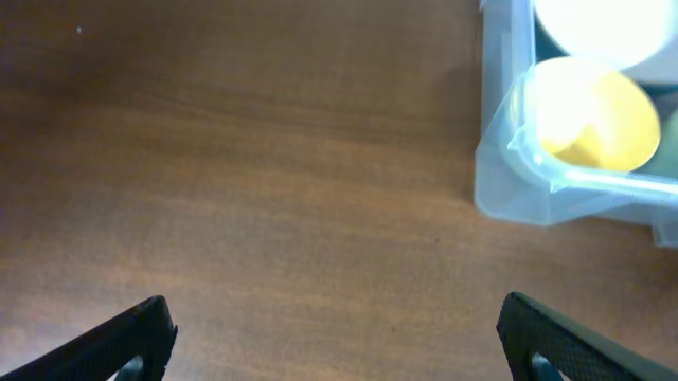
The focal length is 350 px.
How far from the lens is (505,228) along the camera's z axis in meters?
0.331

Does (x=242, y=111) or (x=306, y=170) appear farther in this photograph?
(x=242, y=111)

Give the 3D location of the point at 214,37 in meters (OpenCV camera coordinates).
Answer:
(-0.155, -0.191, 0.423)

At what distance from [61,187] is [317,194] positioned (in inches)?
10.38

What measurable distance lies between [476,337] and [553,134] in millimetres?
227

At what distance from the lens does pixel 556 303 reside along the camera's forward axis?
30.5 centimetres

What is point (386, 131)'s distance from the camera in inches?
14.61

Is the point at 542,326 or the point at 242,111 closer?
the point at 542,326

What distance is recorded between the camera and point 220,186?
1.144ft

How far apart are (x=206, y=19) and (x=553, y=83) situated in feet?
1.335

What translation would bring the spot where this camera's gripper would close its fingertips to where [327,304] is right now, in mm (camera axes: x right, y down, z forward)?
(-10, 67, 211)

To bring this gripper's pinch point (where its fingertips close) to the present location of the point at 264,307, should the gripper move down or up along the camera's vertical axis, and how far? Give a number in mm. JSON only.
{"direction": "down", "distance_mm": 70}

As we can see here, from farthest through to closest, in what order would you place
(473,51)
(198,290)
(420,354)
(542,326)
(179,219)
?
(473,51), (179,219), (198,290), (420,354), (542,326)

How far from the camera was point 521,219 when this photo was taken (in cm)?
33.3

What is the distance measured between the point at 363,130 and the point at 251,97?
13.3 centimetres

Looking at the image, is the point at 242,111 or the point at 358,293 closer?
the point at 358,293

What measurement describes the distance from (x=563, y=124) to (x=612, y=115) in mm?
44

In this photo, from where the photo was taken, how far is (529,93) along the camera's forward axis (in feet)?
0.760

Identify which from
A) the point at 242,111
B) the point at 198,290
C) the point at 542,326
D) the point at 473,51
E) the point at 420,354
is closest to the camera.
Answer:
the point at 542,326

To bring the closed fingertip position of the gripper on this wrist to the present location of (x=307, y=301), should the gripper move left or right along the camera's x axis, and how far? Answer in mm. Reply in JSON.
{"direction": "left", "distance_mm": 28}

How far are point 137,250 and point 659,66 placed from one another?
576mm

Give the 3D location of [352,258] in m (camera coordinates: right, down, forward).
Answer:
(0.011, 0.063, 0.321)

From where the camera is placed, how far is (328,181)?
35.1cm

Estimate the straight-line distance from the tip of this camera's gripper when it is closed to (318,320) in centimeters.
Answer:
22.2

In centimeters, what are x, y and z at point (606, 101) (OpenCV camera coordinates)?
(25.3, -8.6, 32.3)

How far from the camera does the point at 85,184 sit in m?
0.351

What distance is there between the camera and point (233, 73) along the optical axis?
0.402m
